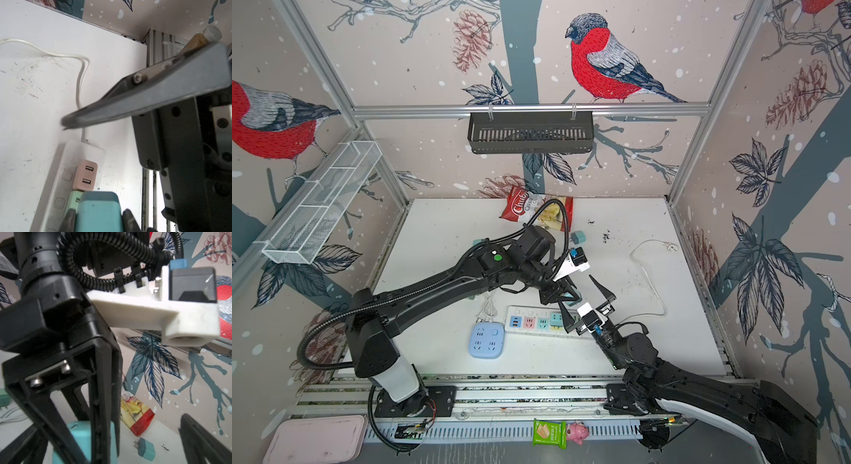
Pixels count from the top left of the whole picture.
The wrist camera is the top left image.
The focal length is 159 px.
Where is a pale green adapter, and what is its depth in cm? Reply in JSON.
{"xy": [73, 200], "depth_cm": 22.0}
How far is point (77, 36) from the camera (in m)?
0.425
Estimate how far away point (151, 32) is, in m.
0.505
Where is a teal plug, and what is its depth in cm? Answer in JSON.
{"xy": [98, 227], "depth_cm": 7.8}
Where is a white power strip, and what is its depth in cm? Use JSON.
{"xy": [63, 189], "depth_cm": 26.3}
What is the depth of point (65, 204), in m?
0.256
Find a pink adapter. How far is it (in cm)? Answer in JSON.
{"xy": [85, 175], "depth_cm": 23.4}
